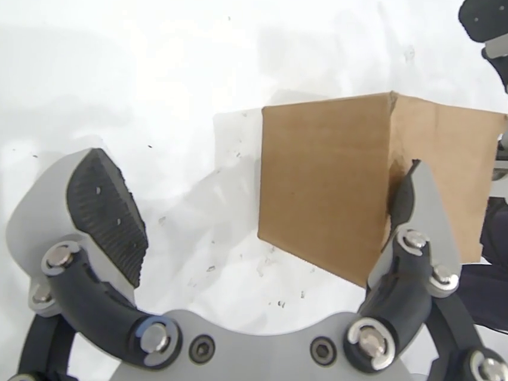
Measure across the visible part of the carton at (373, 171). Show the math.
Actual size ≈ 8.0 cm
Edge pixels: (352, 282), (389, 92)
Size in the image = √((389 - 352)² + (282 - 92)²) = 194 px
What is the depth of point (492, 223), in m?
0.906
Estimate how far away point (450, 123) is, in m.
0.124
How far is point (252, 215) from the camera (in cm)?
17.1
